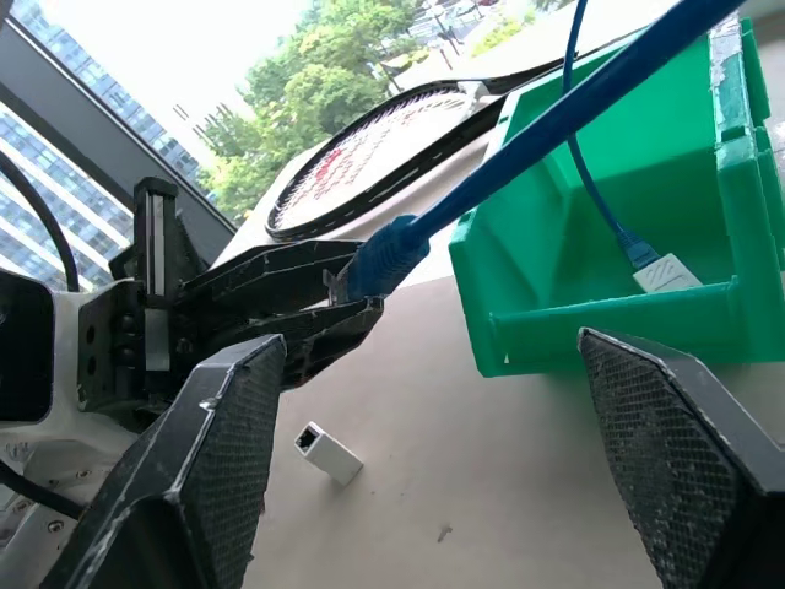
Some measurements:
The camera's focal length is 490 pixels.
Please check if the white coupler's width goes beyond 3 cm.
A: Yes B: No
B

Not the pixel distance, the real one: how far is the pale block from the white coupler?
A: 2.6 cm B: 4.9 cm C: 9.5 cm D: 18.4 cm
D

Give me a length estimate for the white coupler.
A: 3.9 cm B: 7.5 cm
A

